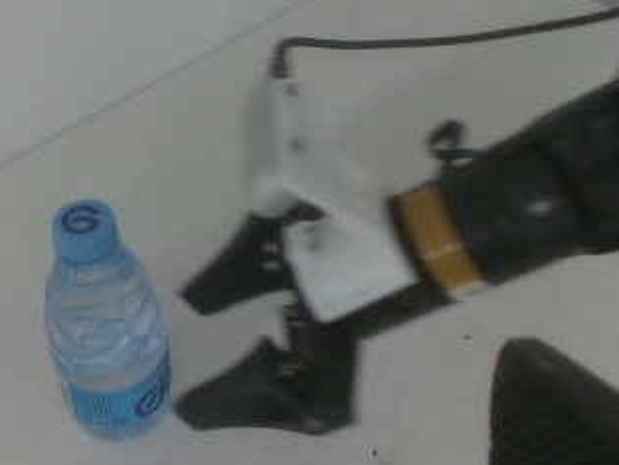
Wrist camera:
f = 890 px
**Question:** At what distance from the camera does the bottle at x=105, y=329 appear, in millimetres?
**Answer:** About 461 mm.

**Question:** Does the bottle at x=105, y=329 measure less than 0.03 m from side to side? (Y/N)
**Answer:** N

